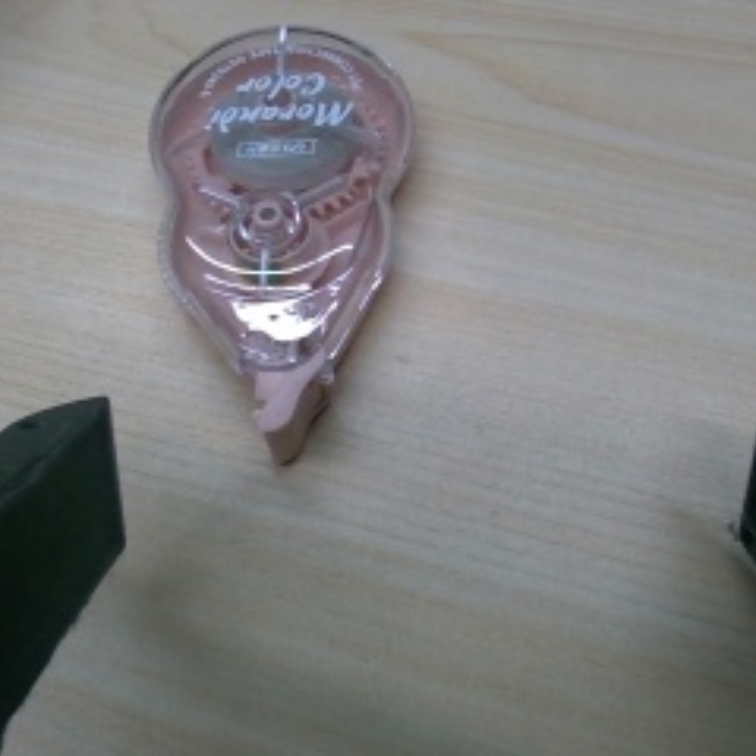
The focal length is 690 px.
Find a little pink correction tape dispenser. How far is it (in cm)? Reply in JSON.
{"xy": [281, 137], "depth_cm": 12.5}
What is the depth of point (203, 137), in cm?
12.7
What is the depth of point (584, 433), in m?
0.11
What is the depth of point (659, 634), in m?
0.10
